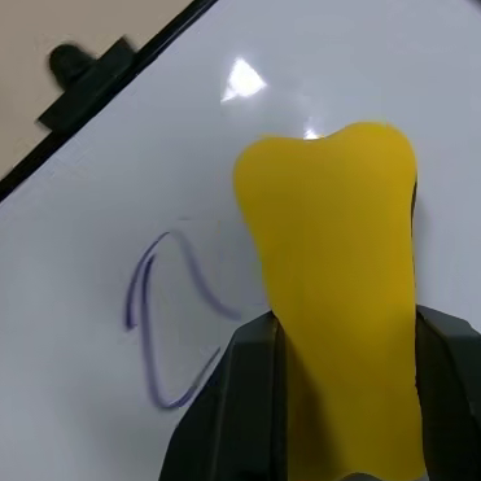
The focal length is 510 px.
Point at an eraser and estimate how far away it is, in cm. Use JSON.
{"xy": [336, 270], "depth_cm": 9.1}
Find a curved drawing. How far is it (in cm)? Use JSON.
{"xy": [147, 340], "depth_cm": 12.6}
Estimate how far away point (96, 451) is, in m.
0.124
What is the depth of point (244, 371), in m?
0.078
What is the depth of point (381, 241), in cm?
9.2
